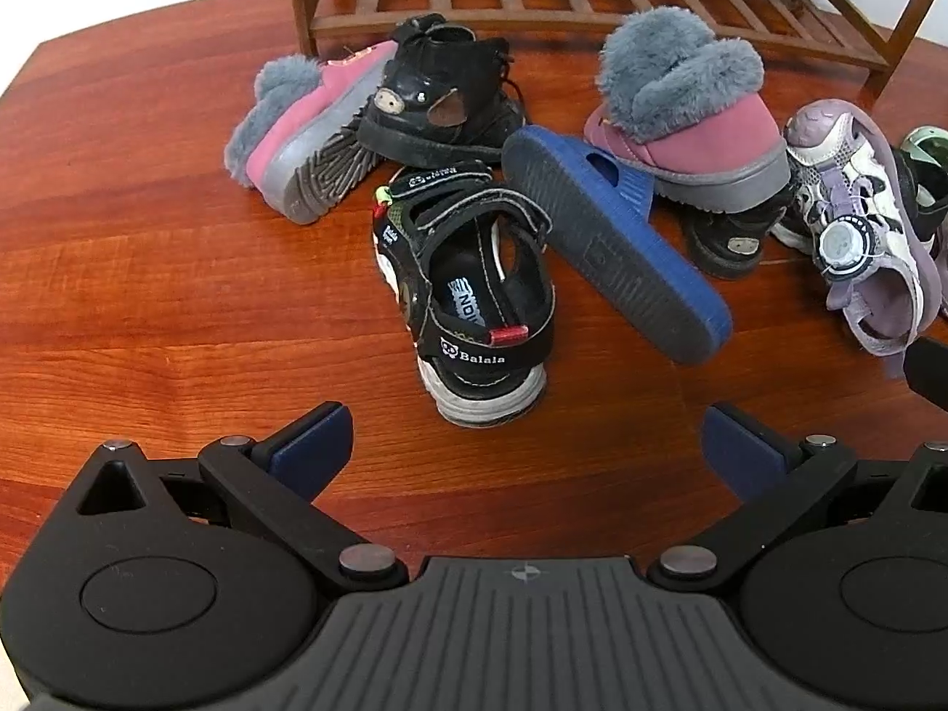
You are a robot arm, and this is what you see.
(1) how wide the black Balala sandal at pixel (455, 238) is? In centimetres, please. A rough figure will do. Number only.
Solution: 8
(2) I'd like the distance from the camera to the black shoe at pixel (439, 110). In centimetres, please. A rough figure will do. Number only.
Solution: 32
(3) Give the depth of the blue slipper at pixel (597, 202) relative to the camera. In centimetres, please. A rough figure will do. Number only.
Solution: 31
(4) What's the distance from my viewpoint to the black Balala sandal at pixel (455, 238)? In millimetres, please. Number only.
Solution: 314
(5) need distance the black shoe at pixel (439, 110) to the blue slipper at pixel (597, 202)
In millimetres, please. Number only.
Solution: 110
